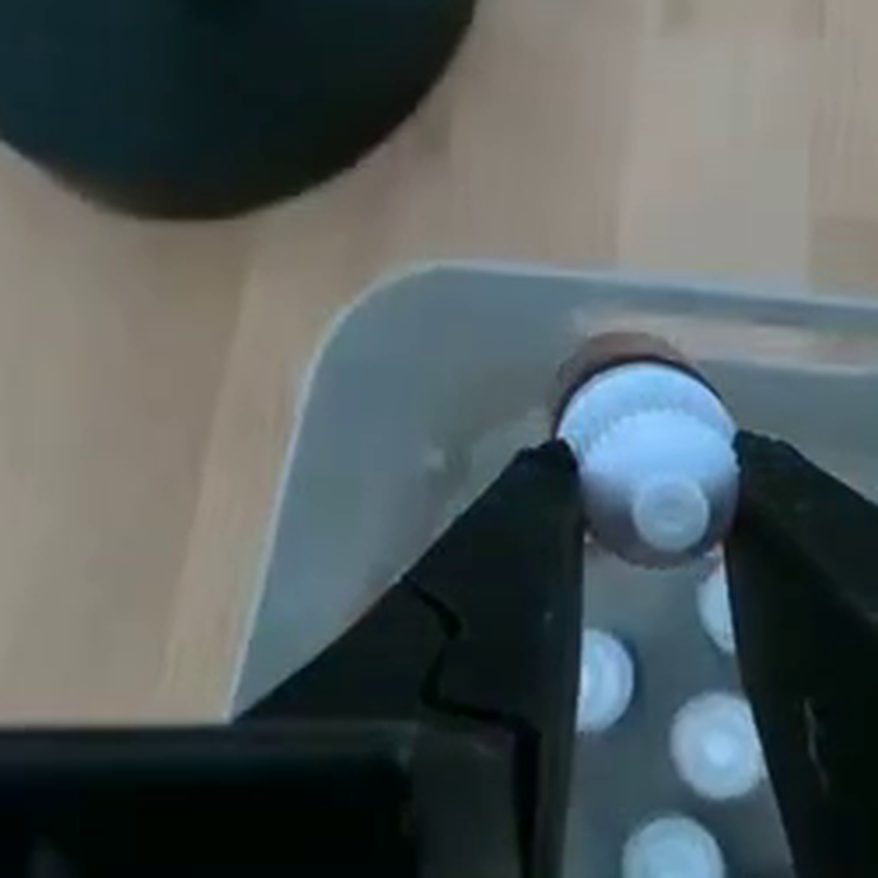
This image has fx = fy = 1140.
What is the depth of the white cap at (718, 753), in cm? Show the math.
True size: about 1.9 cm
Edges: (718, 694), (718, 799)
Size in pixels = 799 - 694 = 105 px
Depth = focal length * true size / size in pixels = 1140 * 1.9 / 105 = 20.6 cm
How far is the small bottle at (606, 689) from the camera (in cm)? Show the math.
True size: about 1.9 cm
Edges: (606, 634), (606, 729)
Size in pixels = 729 - 634 = 95 px
Depth = focal length * true size / size in pixels = 1140 * 1.9 / 95 = 22.8 cm
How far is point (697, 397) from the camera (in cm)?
10.5
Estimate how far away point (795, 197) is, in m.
0.270
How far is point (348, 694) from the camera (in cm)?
6.0
